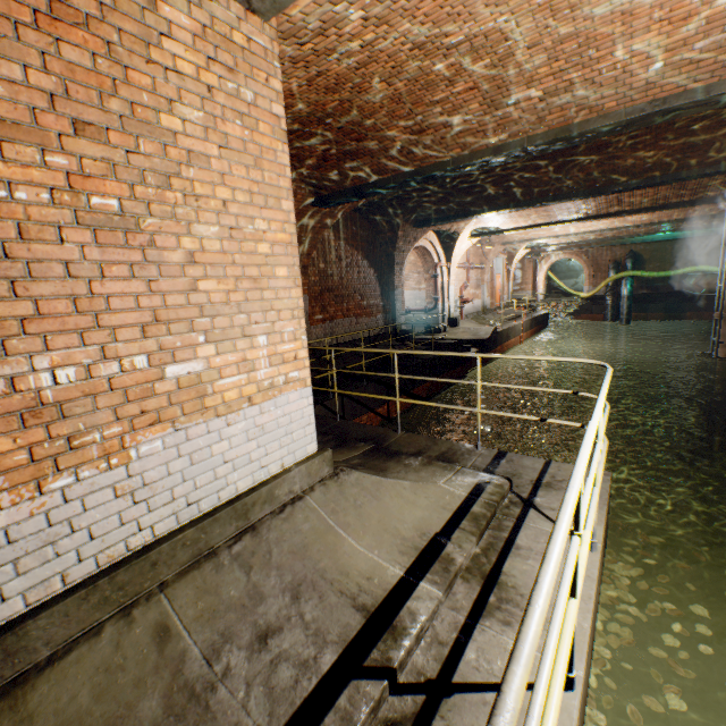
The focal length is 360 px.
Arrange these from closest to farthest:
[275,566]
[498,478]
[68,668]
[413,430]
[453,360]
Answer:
[68,668]
[275,566]
[498,478]
[413,430]
[453,360]

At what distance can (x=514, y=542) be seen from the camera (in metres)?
3.12

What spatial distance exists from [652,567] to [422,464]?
949 cm

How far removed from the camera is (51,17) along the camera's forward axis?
5.95 ft

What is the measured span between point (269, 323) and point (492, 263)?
873 inches

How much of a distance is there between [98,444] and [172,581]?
3.30 feet

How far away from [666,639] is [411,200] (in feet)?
33.9

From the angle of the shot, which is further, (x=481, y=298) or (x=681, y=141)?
(x=481, y=298)

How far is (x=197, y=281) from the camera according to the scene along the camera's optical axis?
2.50m

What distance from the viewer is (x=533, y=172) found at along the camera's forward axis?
8750 mm

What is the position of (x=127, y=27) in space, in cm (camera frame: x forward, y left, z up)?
(208, 135, 192)

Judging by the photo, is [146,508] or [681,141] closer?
[146,508]

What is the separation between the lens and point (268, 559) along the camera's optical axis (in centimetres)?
263

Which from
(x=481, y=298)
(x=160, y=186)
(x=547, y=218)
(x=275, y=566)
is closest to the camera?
(x=160, y=186)

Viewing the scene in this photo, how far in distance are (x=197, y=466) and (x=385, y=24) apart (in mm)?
4313

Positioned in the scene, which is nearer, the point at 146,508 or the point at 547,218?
the point at 146,508

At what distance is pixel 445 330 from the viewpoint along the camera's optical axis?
17422 mm

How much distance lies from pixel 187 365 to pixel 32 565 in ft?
4.25

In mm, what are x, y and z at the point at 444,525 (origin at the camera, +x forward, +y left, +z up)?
(3207, -717, -1438)

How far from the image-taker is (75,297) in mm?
1958

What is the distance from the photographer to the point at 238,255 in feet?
8.99

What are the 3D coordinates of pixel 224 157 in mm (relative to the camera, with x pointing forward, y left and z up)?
(2598, 994, 1473)

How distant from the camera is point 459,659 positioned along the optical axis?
2170 millimetres
